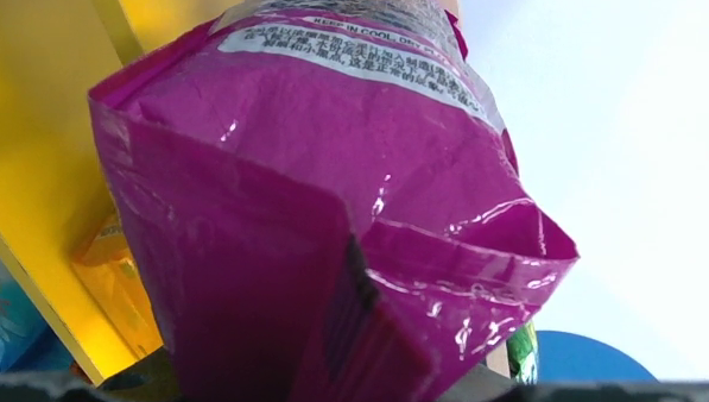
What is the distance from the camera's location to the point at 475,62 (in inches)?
27.53

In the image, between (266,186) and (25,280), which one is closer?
(266,186)

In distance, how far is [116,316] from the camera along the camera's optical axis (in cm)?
33.4

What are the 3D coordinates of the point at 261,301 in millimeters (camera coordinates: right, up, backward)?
(-12, -13, -64)

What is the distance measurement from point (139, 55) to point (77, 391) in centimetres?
20.9

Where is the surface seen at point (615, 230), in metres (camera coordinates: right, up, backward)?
(0.389, -0.045, -0.797)

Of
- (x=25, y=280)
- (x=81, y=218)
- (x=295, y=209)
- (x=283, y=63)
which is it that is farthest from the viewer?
(x=81, y=218)

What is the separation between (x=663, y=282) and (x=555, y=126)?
32.5 cm

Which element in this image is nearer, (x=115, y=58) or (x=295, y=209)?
(x=295, y=209)

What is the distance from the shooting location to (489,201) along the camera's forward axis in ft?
0.258

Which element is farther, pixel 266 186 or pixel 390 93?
pixel 390 93

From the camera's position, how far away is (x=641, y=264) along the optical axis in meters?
0.821

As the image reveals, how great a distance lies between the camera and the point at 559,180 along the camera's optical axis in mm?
767

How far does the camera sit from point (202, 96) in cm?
7.7

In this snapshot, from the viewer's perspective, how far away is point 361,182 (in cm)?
7.4

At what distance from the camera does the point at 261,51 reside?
0.089 meters

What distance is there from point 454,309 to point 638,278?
885 mm

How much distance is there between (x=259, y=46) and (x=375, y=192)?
0.122 ft

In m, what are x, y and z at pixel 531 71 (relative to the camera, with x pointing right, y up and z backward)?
(0.231, 0.169, -0.700)

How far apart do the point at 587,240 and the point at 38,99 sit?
754 mm

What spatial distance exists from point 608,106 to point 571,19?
12.9 centimetres

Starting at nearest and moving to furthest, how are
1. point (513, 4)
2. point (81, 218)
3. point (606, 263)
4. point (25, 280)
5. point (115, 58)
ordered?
point (25, 280)
point (81, 218)
point (115, 58)
point (513, 4)
point (606, 263)

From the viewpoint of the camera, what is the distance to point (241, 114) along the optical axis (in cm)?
7.7
